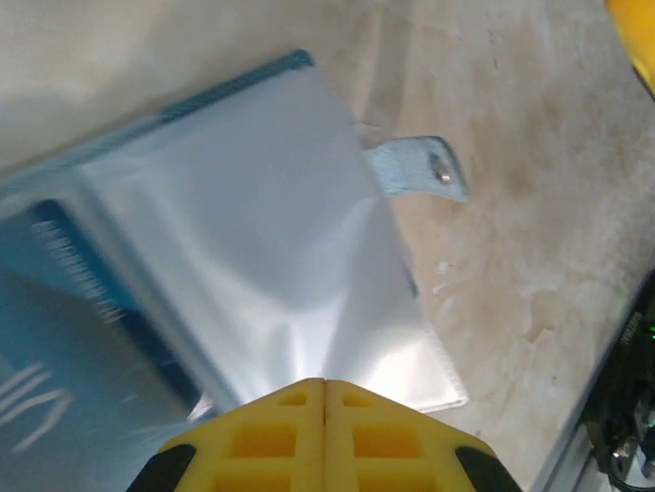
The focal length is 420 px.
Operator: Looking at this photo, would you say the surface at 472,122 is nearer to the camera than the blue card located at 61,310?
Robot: no
